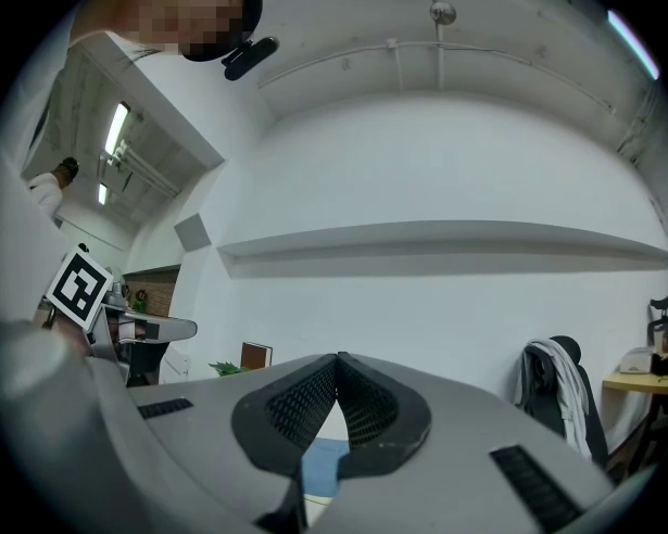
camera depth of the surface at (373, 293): 648 mm.
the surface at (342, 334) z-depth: 627 mm.
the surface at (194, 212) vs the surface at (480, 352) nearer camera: The surface at (480, 352).
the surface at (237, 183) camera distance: 996 mm.
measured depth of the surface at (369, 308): 630 mm.
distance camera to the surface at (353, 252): 741 mm.
